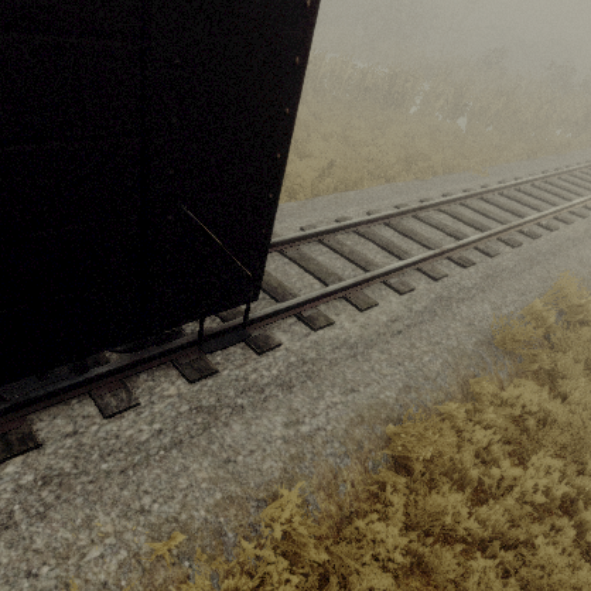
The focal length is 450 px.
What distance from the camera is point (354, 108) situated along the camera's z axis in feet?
67.0

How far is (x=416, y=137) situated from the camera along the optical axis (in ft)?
61.6

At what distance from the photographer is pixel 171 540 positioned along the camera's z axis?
11.9 feet

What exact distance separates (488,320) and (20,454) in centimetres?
722

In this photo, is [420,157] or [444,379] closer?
[444,379]

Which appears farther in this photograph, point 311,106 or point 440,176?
point 311,106

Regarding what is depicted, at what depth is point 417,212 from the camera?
11.0m

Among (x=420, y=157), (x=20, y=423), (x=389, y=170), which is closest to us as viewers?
(x=20, y=423)

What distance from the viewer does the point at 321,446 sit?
16.3 ft

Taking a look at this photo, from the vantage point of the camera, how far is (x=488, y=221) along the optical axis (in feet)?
38.3

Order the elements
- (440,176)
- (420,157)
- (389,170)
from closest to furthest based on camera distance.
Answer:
1. (389,170)
2. (440,176)
3. (420,157)

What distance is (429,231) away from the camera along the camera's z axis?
1040 cm

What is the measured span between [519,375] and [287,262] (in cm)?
416

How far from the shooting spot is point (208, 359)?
5.35 meters

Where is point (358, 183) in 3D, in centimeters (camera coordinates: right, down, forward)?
(158, -287, 1262)

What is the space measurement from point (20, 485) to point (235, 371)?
2571 mm

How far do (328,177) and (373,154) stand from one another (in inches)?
102

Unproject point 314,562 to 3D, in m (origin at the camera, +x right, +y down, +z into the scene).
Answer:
(0.19, 2.67, 4.29)

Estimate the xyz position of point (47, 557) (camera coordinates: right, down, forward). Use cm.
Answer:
(-201, 213, 325)

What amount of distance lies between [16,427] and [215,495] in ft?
6.62

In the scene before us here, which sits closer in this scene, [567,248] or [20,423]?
[20,423]

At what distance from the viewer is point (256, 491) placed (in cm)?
430
